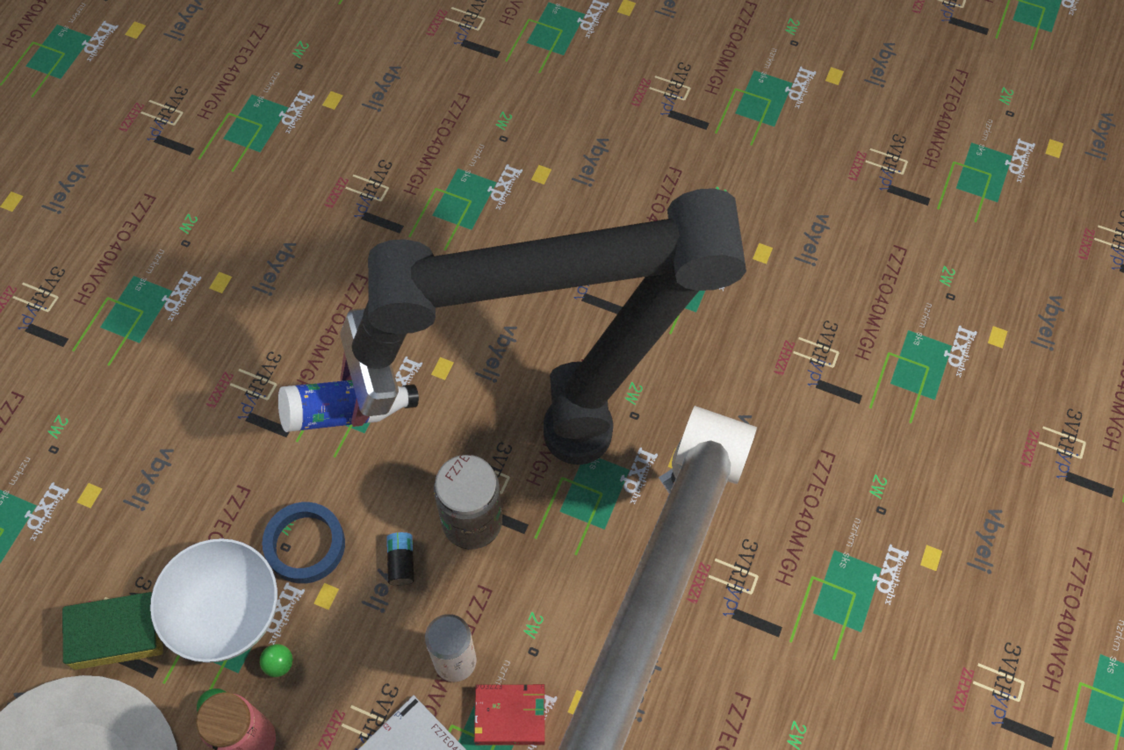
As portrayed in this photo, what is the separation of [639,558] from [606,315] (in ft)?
1.176

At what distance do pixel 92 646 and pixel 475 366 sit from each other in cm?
60.8

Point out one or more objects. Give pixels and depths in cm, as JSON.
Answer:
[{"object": "ball", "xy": [276, 660], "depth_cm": 152.5}, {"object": "jar", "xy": [468, 501], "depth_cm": 150.1}]

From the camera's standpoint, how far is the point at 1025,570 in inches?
63.95

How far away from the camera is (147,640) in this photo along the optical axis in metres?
1.535

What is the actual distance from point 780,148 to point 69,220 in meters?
1.064

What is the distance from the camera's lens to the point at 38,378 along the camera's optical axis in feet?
5.666

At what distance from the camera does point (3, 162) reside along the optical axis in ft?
6.165

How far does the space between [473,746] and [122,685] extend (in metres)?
0.438

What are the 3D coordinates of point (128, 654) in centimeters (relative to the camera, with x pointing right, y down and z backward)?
(-53.3, 34.4, -153.7)

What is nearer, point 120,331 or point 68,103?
point 120,331

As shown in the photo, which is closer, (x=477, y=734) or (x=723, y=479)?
(x=723, y=479)

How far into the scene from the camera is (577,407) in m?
1.558

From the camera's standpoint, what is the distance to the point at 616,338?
1.420m

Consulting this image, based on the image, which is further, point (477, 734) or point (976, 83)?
point (976, 83)

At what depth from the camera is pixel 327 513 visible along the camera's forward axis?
1622 millimetres

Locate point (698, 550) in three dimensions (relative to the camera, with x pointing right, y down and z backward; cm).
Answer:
(13.1, 16.8, -119.9)

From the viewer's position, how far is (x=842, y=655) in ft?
5.165
